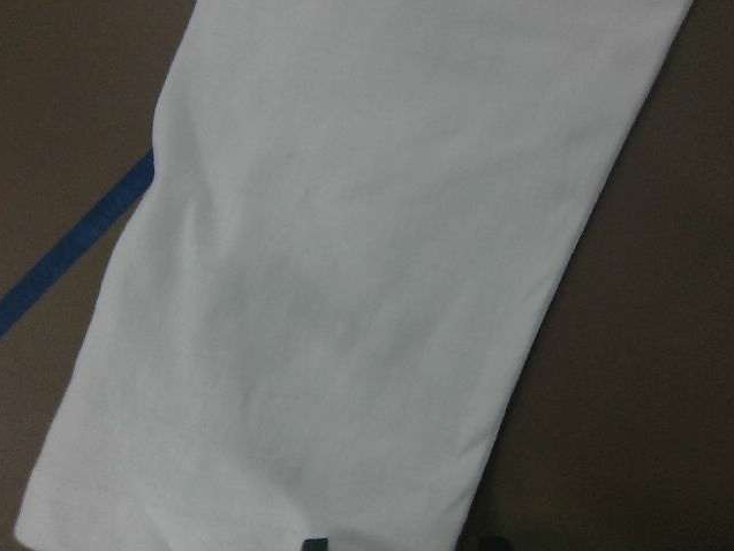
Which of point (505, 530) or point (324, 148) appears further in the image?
point (324, 148)

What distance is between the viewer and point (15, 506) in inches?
6.54

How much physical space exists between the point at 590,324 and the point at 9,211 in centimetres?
19.8

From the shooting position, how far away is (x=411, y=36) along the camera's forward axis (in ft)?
0.62

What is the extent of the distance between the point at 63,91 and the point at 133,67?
0.03 metres

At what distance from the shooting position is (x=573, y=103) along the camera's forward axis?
0.18 m

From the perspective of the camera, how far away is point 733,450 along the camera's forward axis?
15.5 centimetres

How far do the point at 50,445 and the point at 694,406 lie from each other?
198 mm

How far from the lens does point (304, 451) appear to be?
0.534ft

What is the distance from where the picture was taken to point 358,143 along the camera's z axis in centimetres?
18.2

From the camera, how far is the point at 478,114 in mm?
181

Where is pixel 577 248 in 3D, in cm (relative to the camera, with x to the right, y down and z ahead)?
(6.7, -0.9, 17.0)

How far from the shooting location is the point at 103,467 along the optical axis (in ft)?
0.55

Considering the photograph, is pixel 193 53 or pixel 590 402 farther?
pixel 193 53

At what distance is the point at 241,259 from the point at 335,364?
4.7 cm

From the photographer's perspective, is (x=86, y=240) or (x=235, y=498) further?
(x=86, y=240)

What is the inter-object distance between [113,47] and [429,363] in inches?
6.34

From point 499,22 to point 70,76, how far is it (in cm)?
15.6

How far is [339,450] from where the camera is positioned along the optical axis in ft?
0.53

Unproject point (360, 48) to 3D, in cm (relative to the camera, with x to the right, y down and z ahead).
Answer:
(-0.2, -8.0, 18.9)

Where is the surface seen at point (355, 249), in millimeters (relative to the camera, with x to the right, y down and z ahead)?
(-4, -8, 174)
